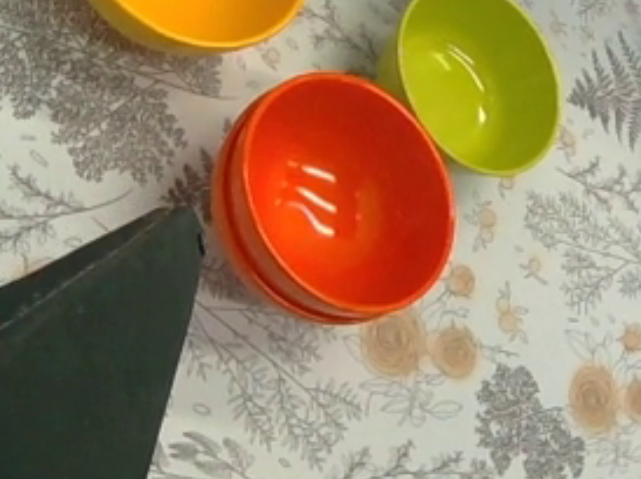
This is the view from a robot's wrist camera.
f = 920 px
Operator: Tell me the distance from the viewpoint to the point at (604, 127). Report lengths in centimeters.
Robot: 59.8 centimeters
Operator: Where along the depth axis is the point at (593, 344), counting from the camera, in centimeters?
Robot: 55.3 centimeters
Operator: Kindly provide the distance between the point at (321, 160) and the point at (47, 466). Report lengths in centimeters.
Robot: 34.6 centimeters
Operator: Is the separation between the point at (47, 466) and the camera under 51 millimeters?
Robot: no
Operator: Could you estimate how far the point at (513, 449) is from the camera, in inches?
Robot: 20.0 inches
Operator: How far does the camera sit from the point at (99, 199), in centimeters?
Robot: 42.2 centimeters
